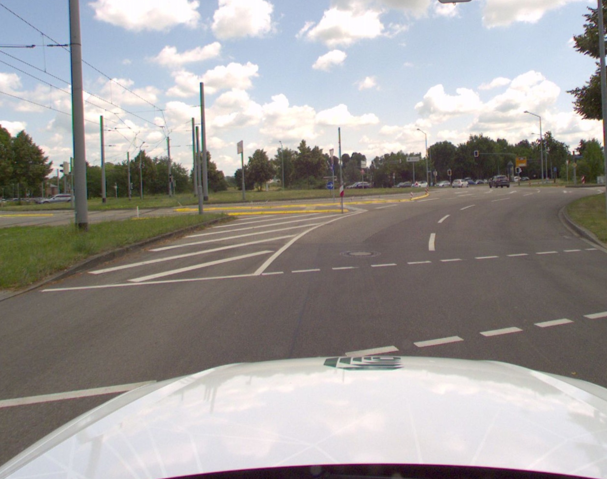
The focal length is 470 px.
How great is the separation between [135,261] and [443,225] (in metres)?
8.99

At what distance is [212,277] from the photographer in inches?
306

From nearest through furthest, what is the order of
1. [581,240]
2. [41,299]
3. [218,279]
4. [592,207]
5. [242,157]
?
[41,299]
[218,279]
[581,240]
[592,207]
[242,157]

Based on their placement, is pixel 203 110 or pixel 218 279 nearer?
pixel 218 279

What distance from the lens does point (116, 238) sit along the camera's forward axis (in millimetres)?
11695

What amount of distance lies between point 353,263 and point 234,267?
2.11 meters

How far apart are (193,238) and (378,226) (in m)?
5.57

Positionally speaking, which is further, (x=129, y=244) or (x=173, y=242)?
(x=173, y=242)

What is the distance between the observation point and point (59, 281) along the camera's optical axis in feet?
26.2

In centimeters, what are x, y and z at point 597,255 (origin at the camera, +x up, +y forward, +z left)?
(-33, 864, -571)

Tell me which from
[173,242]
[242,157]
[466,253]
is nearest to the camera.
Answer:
[466,253]

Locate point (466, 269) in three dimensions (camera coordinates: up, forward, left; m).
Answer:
(-0.48, 7.57, -2.71)

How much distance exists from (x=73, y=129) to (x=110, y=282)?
8.34 metres

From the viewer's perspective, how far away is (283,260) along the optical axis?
900 cm

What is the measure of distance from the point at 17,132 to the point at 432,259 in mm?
81868

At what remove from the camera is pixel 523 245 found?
398 inches

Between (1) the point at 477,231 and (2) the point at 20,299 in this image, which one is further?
(1) the point at 477,231

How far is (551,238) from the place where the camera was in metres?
11.0

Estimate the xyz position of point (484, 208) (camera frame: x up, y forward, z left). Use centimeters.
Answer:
(142, 2099, -847)

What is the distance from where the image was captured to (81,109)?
14.4 m

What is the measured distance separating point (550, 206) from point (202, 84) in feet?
82.0

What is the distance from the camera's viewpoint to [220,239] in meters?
12.6

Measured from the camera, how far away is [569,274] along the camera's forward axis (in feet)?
23.1
